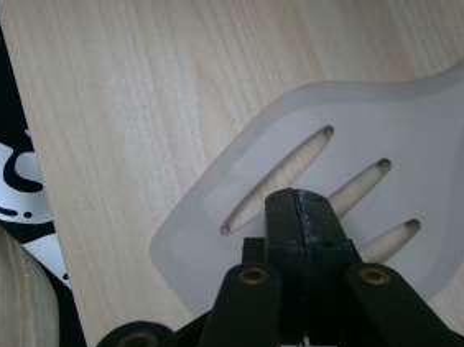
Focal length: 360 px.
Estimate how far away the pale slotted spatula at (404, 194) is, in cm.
11.5
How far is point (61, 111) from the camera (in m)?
0.130
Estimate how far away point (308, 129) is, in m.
0.118
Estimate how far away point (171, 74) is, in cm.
12.5
